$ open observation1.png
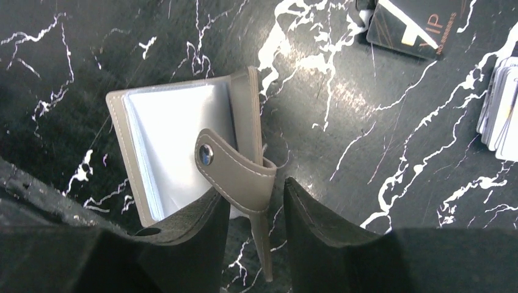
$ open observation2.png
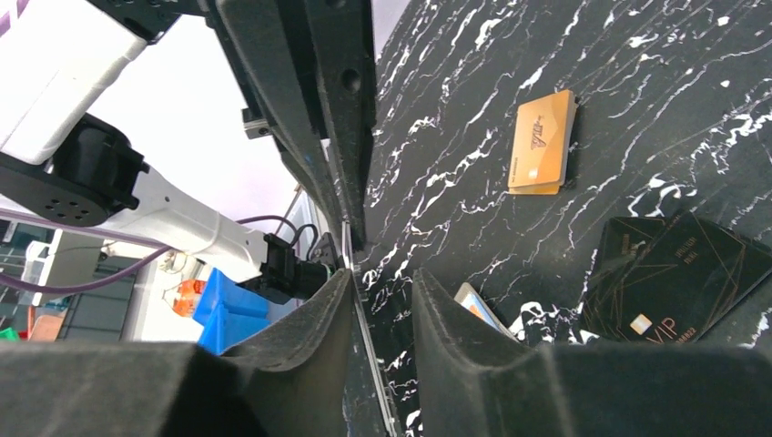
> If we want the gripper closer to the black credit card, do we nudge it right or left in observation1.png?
Right
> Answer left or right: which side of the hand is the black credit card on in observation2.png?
Right
